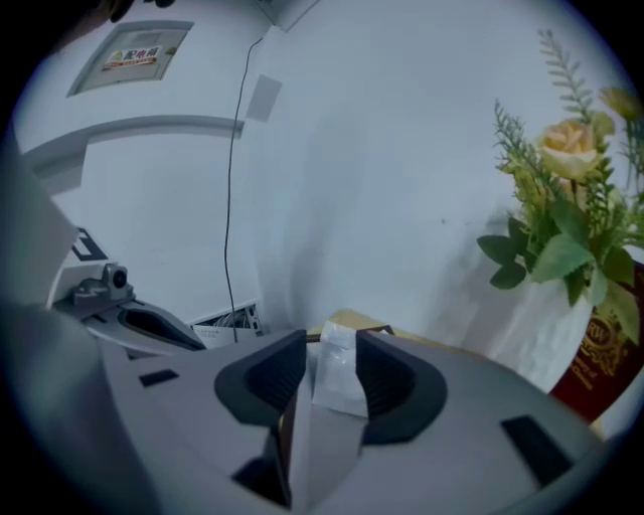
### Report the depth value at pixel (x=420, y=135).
18.7cm

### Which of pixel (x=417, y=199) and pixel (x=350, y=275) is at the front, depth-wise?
Pixel (x=417, y=199)

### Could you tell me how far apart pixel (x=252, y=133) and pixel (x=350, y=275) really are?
71.0cm

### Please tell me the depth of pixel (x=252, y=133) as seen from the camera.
51.9cm

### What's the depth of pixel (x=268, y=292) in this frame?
63.5cm

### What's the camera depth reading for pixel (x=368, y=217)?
29.6cm

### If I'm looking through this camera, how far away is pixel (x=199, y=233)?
46.9cm

